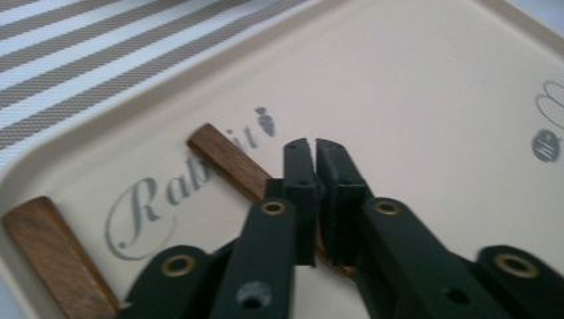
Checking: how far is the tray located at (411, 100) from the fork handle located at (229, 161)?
around 13.2 cm

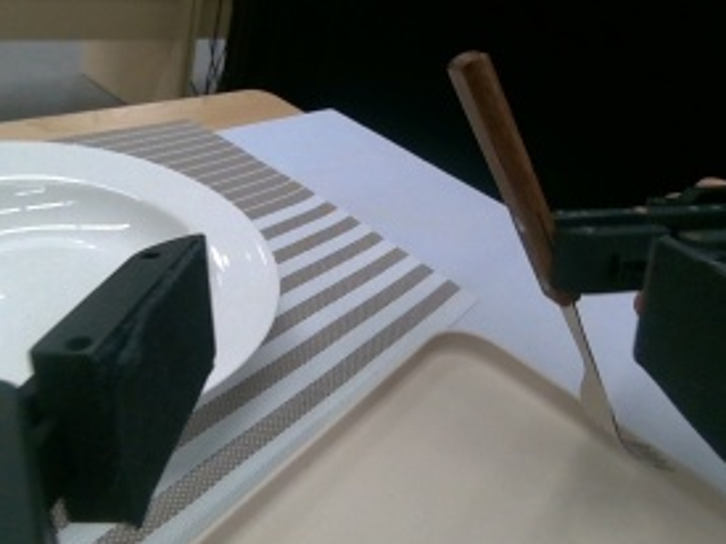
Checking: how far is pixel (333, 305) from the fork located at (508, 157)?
around 18.4 cm

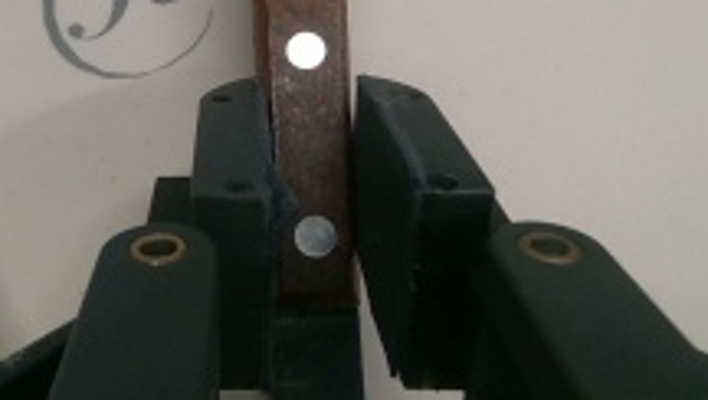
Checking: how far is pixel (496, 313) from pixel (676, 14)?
around 11.3 cm

